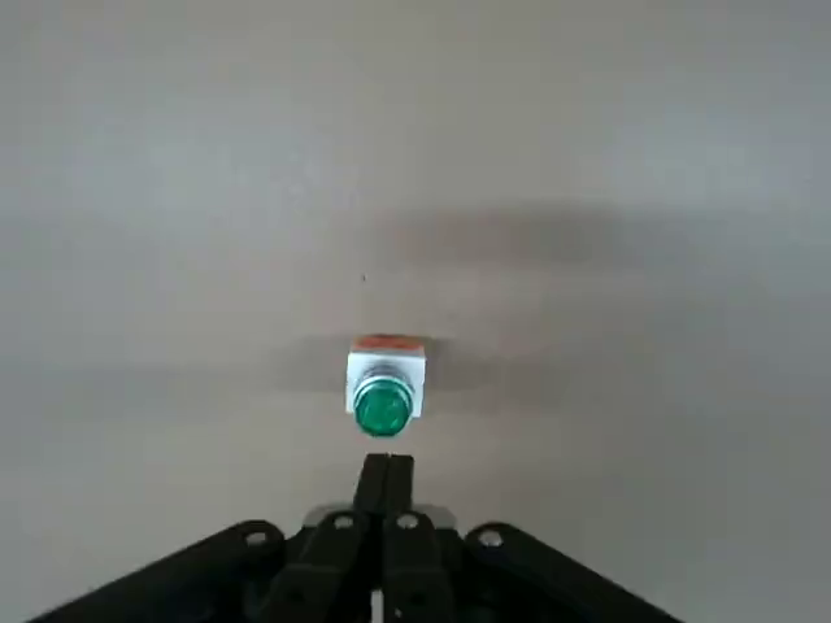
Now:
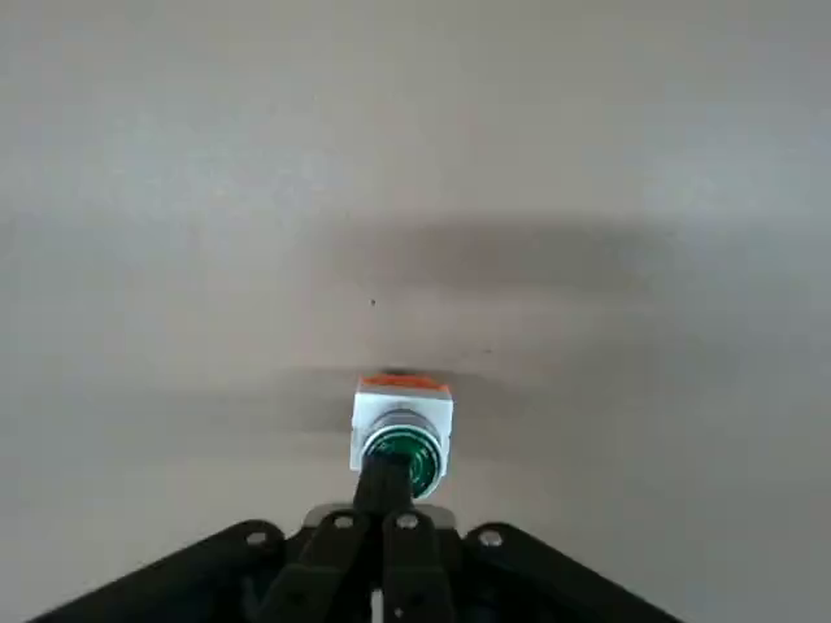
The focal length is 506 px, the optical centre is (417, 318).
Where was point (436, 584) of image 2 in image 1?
on the gripper
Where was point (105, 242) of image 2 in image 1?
[140, 234]
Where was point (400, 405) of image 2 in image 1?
[383, 363]
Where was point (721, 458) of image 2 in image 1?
[659, 406]
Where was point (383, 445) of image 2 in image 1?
[368, 394]
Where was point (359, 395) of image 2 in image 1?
[351, 354]
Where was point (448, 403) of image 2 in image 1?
[422, 360]
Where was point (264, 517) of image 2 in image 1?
[276, 461]
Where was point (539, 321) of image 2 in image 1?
[501, 292]
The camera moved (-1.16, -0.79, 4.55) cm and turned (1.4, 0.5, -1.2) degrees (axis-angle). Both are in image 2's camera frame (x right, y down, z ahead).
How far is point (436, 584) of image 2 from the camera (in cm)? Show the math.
In image 1: it moves with the camera, so can't triangulate
Depth by eye ≈ 8.1 cm
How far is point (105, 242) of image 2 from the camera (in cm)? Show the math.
In image 1: (140, 234)
Lens distortion: small
Without the rotation = (140, 234) rotated by (-1.4, -0.5, 1.2) degrees = (137, 240)
Disparity in x = 137 - 105 = 32 px
Pixels from centre = 137 - 417 = -280 px
Depth = (focal length × move right - pixels from centre × move ahead) / disparity = (506 × (-1.16) - (-280) × 4.55) / 32 = (-586.96 - (-1274)) / 32 = 687.04 / 32 = 21.5 cm
